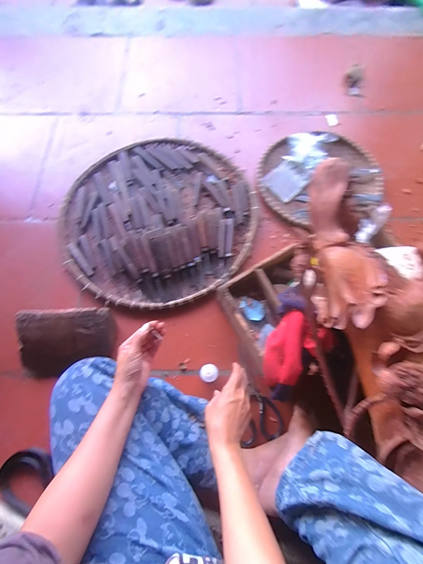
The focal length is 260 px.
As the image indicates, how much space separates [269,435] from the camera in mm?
558

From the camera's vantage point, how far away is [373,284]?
358 millimetres

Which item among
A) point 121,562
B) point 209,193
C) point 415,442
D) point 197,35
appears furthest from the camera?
point 197,35

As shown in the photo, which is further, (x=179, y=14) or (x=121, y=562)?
(x=179, y=14)

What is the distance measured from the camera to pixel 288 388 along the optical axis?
507 millimetres

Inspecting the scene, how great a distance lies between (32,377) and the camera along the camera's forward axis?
58.5 cm

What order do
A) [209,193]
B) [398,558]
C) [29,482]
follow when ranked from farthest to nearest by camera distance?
[209,193] > [29,482] > [398,558]

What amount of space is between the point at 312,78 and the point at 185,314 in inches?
34.82

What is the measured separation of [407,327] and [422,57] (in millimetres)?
1077

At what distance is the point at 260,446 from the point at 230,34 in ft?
4.320

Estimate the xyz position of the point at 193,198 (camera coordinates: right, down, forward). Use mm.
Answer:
(-50, -234, 744)

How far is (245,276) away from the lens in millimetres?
595

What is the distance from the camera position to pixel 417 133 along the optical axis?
805 mm

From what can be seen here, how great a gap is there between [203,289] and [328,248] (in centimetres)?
32.4

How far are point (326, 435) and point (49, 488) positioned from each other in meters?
0.399

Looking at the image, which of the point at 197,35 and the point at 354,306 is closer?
the point at 354,306

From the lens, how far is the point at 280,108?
2.800ft

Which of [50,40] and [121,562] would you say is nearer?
[121,562]

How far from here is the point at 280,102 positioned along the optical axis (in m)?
0.860

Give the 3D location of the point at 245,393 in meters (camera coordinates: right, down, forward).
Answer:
(0.061, 0.201, 0.474)

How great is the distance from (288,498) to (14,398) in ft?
1.899

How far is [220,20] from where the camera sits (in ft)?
3.296

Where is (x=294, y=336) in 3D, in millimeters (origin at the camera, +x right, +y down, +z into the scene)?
(147, 97, 468)
